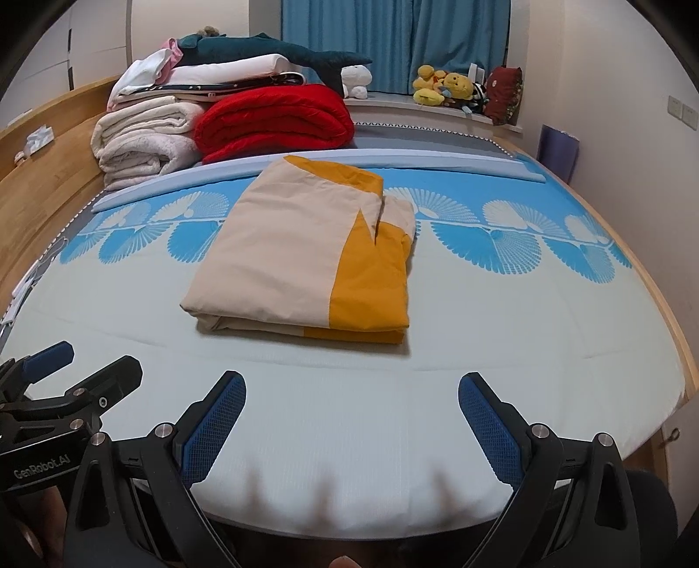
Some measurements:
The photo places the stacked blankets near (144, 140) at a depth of 67 cm.
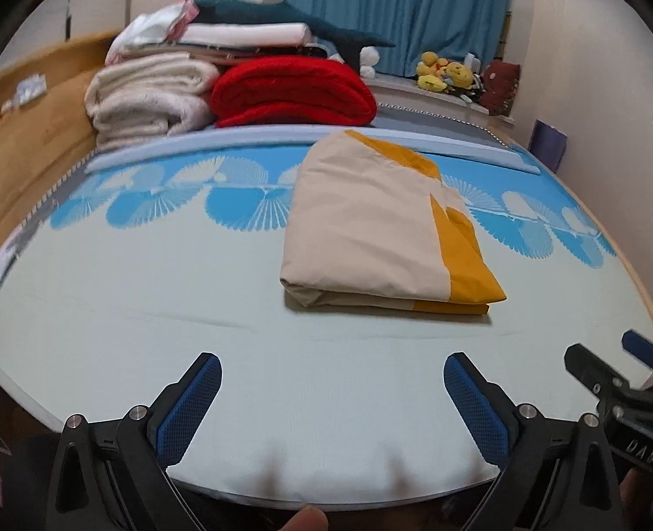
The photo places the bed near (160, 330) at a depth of 29 cm.
